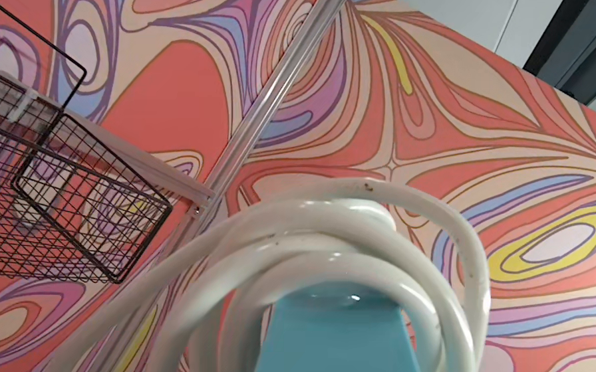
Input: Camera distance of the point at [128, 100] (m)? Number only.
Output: 0.612
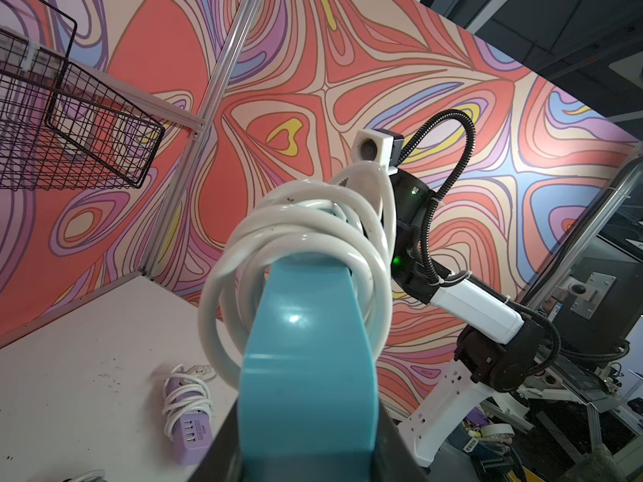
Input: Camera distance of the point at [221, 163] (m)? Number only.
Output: 0.754
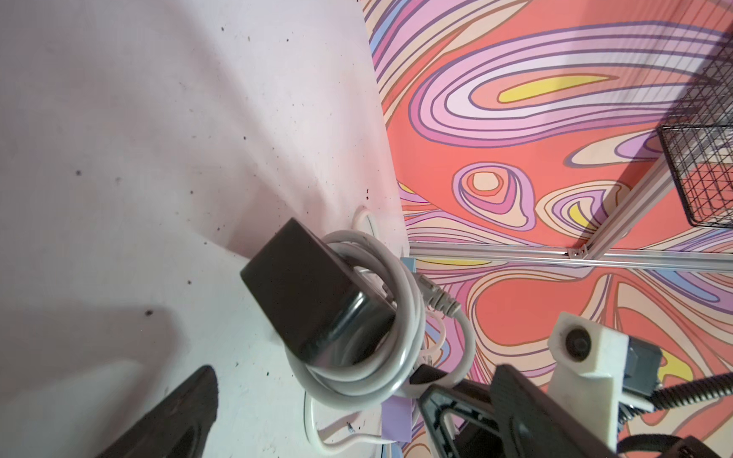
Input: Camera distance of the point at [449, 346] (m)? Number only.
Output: 0.719
